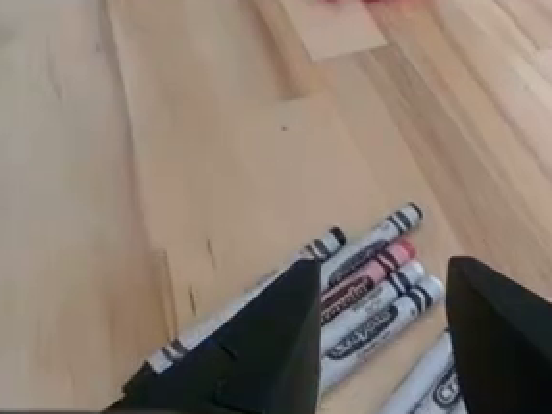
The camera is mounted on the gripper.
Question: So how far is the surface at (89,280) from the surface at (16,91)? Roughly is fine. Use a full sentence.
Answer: The surface at (89,280) and the surface at (16,91) sit about 0.13 m from each other.

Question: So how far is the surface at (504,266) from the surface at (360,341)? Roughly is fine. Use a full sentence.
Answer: The surface at (504,266) and the surface at (360,341) sit about 0.06 m from each other.

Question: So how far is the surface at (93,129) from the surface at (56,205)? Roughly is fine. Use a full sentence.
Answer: The surface at (93,129) and the surface at (56,205) sit about 0.04 m from each other.

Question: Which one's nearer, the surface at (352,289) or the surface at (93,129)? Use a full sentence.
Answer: Of the surface at (352,289) and the surface at (93,129), the one in front from the camera's view is the surface at (352,289).

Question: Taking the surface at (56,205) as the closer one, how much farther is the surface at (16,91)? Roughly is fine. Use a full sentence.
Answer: The distance from the camera to the surface at (16,91) minus the distance to the surface at (56,205) comes out to 0.05 m.

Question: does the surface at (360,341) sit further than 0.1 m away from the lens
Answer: Yes.

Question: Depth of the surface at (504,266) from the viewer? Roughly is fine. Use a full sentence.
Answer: From where the picture was taken, the surface at (504,266) is about 0.22 m away.

